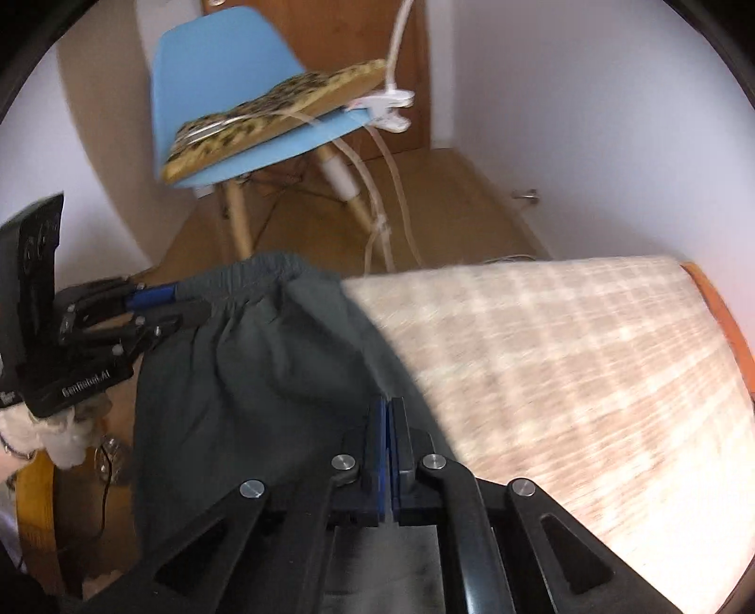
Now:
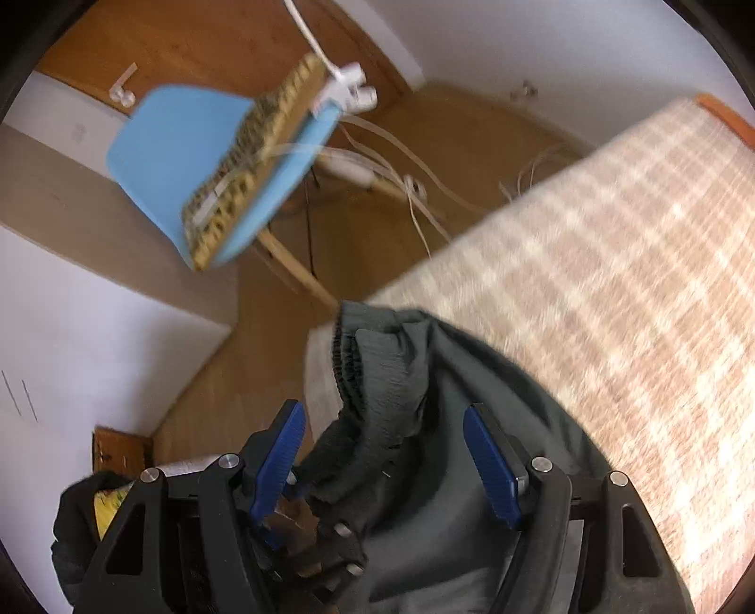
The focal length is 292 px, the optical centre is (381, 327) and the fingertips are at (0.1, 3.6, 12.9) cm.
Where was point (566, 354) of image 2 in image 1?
[478, 409]
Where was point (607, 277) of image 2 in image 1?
[539, 357]
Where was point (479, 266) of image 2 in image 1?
[422, 300]
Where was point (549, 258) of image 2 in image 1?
[491, 321]
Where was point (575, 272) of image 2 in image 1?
[511, 342]
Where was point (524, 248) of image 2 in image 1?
[470, 303]
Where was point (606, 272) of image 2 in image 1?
[540, 353]
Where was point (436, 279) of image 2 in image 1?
[376, 293]
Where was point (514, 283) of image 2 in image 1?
[448, 327]
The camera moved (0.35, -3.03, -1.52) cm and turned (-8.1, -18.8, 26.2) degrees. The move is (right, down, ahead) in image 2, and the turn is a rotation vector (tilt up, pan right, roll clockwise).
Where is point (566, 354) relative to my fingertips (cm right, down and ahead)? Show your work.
Same point in image 1: (478, 409)
Lens distortion: large, but it mostly cancels out here
With the camera's turn undone = (478, 409) rotated by (8.1, 18.8, -26.2) degrees = (619, 295)
Parallax in y = 295 - 354 = -59 px
Pixels from centre = 295 - 327 = -32 px
Depth = (focal length * move down - pixels from centre * move ahead) / parallax = (292 * (-3.03) - (-32) * (-1.52)) / (-59) = (-884.76 - 48.64) / (-59) = -933.4 / (-59) = 15.8 cm
Right of the camera ~ 11.8 cm
Down from the camera ~ 1.7 cm
From the fingertips = (right, down, depth) - fingertips = (11.8, 1.7, 15.8) - (0.1, 3.6, 12.9) = (11.7, -1.9, 2.9) cm
Would closing now pinch that exact spot? no
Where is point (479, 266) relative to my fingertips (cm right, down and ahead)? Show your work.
Same point in image 1: (422, 300)
Lens distortion: small
With the camera's turn undone = (422, 300) rotated by (8.1, 18.8, -26.2) degrees = (498, 213)
Parallax in y = 213 - 266 = -53 px
Pixels from centre = 213 - 327 = -114 px
Depth = (focal length * move down - pixels from centre * move ahead) / parallax = (292 * (-3.03) - (-114) * (-1.52)) / (-53) = (-884.76 - 173.28) / (-53) = -1058.04 / (-53) = 20.0 cm
Right of the camera ~ 7.1 cm
Down from the camera ~ -4.4 cm
From the fingertips = (right, down, depth) - fingertips = (7.1, -4.4, 20.0) - (0.1, 3.6, 12.9) = (7.0, -8.0, 7.1) cm
Would closing now pinch that exact spot? no
